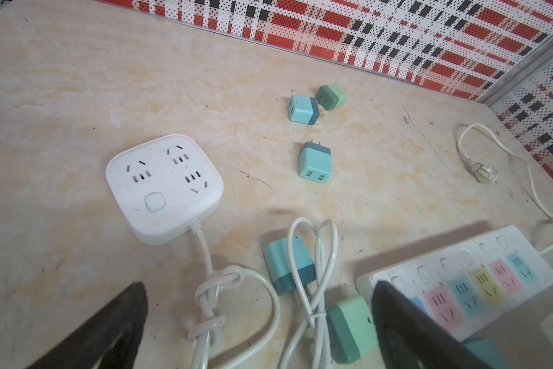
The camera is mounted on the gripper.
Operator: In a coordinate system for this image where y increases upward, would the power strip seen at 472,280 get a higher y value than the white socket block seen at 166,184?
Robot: No.
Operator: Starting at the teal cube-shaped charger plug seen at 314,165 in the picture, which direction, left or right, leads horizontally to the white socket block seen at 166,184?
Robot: Left.
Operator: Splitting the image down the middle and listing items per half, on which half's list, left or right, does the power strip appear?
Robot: Right.
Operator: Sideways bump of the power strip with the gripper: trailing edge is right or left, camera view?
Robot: Left.
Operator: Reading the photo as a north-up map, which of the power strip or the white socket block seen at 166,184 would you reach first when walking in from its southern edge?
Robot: The power strip.
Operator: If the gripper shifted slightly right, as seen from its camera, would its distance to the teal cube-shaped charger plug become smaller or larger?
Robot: Smaller.
